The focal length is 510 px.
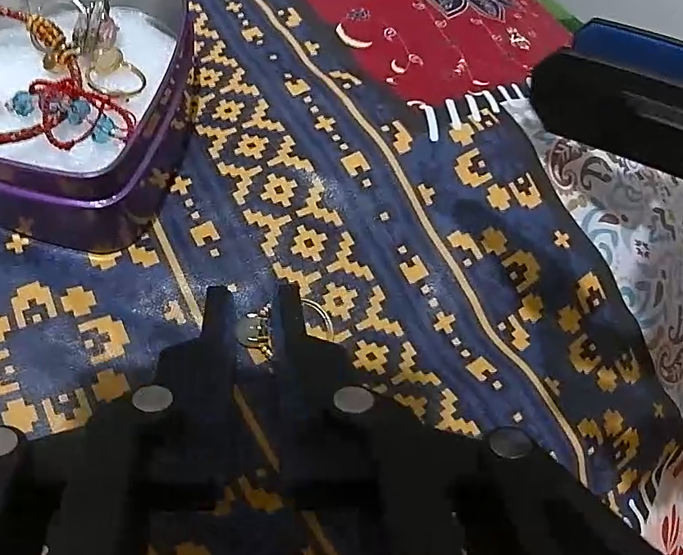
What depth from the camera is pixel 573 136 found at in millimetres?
98

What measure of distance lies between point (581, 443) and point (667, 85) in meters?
0.100

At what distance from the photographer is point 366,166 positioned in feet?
0.492

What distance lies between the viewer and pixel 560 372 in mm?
144

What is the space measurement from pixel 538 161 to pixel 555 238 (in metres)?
0.028

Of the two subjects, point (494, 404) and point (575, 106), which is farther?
point (494, 404)

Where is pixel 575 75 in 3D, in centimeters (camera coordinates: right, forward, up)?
(5.0, 9.0, 3.8)

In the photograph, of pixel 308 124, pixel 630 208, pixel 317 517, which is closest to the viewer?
pixel 317 517

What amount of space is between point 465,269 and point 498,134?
51 millimetres

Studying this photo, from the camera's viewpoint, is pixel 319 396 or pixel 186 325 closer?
pixel 319 396

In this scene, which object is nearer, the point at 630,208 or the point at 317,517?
the point at 317,517

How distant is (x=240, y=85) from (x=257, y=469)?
120mm

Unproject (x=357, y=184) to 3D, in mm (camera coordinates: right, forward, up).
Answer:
(5, 148, 27)

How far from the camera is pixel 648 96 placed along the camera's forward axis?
0.082 m

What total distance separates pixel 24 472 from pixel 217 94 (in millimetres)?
132

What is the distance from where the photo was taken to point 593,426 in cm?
13.7

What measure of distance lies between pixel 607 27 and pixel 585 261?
0.076 metres

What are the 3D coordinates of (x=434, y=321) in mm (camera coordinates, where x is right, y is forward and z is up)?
(26, 142, -13)

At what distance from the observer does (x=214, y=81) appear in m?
0.158

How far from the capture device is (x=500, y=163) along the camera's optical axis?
16.2 centimetres

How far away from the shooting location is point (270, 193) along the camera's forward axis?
0.464 ft

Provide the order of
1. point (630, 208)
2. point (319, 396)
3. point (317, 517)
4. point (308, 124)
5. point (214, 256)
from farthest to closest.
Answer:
point (630, 208) > point (308, 124) > point (214, 256) > point (317, 517) > point (319, 396)

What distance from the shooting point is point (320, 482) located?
7.4 centimetres
